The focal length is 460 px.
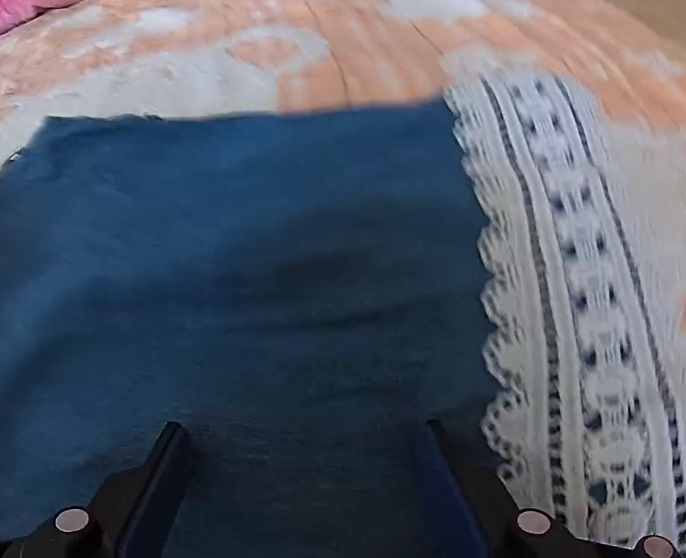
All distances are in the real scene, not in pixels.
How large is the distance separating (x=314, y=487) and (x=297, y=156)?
0.447ft

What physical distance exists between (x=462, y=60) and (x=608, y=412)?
24.3cm

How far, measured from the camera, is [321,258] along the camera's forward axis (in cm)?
15.2

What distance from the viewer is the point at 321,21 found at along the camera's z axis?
13.18 inches

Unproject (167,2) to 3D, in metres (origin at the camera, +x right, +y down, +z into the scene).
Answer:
(-0.200, -0.341, 0.451)

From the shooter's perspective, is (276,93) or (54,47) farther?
(54,47)

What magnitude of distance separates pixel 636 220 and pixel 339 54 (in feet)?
0.718

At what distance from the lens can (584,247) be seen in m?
0.143

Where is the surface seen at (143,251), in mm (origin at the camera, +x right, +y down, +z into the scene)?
(-79, -12, 169)

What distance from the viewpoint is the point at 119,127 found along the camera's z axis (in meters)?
0.220

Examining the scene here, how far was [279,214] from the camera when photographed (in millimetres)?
172

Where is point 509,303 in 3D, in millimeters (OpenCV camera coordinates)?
(52, 7, 136)

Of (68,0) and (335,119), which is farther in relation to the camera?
(68,0)

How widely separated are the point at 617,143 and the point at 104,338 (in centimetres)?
25.3

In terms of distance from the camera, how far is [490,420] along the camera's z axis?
0.116m

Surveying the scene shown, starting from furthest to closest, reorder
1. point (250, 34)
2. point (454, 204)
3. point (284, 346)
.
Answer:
point (250, 34) > point (454, 204) > point (284, 346)

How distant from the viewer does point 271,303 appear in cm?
14.5

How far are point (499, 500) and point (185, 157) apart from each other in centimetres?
19.5

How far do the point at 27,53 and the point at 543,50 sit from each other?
0.624m

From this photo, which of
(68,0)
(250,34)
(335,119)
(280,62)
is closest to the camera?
(335,119)

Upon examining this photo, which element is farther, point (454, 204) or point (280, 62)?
point (280, 62)

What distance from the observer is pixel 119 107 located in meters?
0.290

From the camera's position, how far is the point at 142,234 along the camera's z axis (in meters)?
0.175
